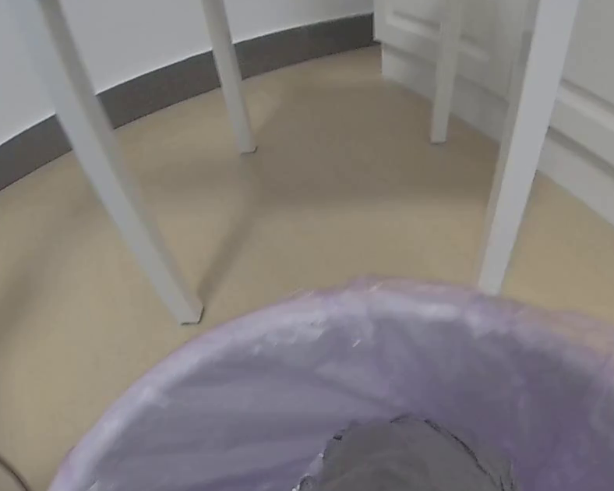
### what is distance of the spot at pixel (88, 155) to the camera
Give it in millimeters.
324 mm

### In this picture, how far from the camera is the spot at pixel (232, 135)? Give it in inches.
31.8 in

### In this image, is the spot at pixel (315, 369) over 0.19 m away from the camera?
no

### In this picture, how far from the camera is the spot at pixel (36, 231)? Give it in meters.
0.708 m

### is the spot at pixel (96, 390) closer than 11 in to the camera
no

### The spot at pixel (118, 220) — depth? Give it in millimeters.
369 mm

